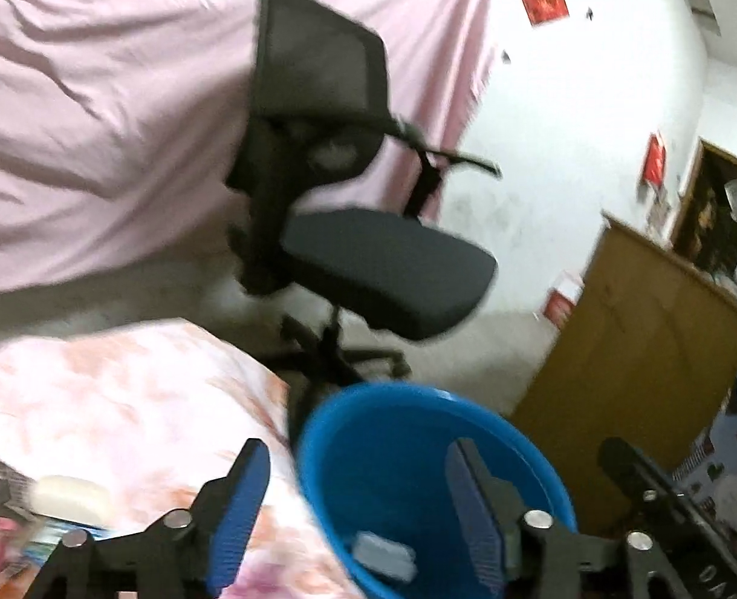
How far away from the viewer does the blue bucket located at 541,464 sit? I'd estimate 346 millimeters.
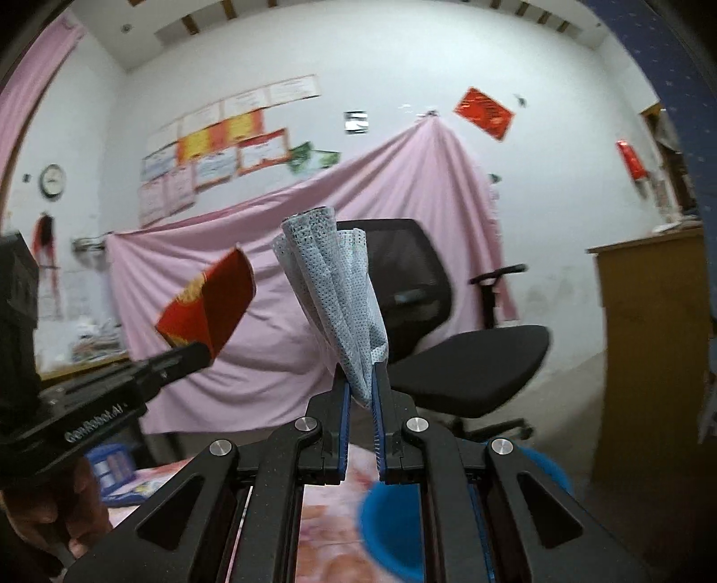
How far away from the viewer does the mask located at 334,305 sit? I'd estimate 105 millimeters.
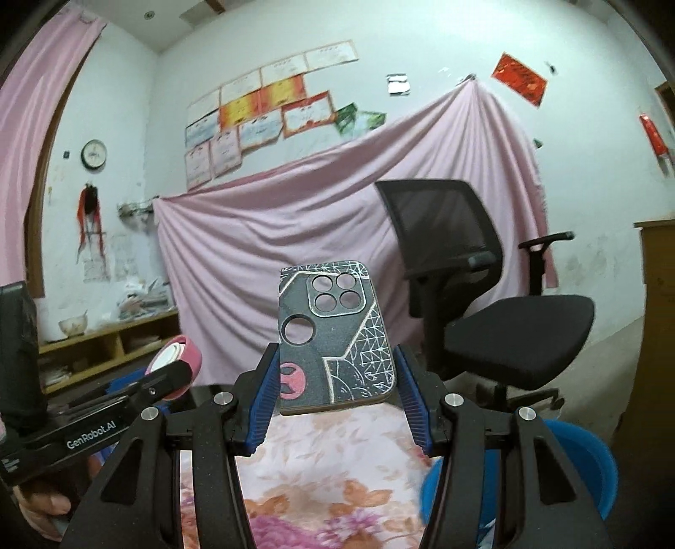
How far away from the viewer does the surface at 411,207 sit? I'd estimate 756 millimeters.
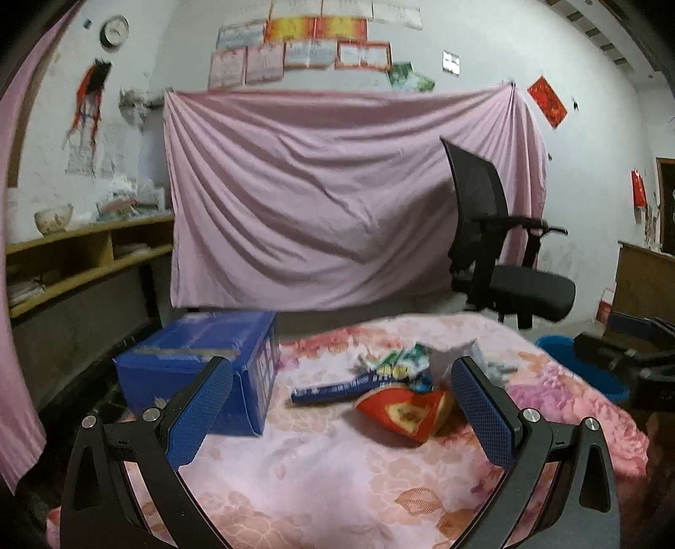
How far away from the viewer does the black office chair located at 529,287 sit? I'd estimate 644 millimeters.
